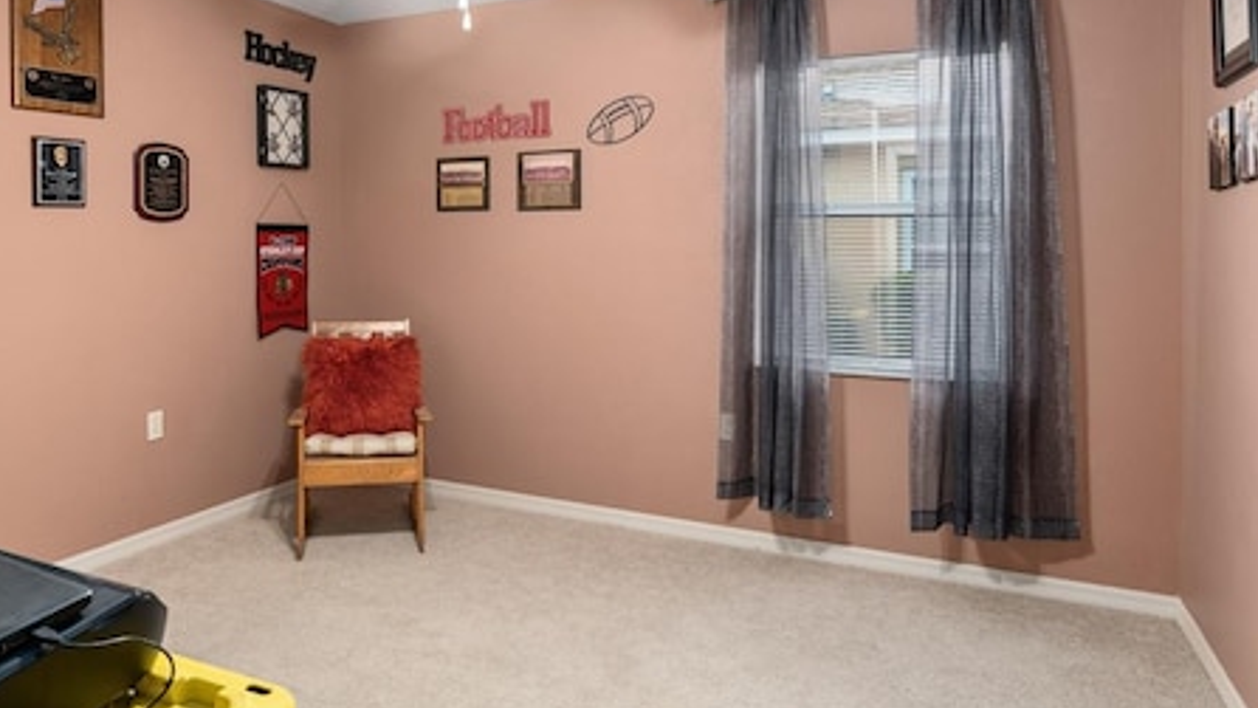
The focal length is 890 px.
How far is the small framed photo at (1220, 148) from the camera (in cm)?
256.2
